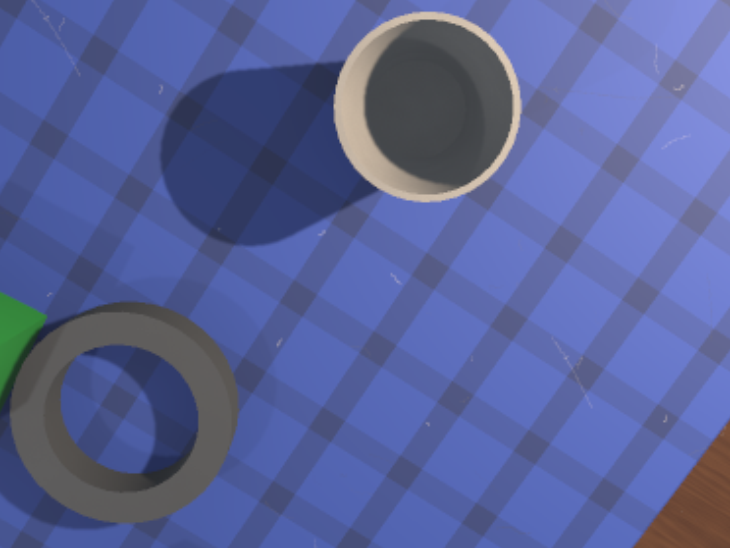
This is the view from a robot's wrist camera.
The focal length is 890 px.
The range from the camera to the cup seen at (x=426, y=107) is 43.2 cm.
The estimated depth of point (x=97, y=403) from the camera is 46.3 cm.
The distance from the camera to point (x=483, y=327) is 45.5 cm.
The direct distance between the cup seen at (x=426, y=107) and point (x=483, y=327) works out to 11.5 cm.
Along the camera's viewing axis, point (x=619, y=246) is 44.8 cm out.
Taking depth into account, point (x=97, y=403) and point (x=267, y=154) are 15.7 cm apart.
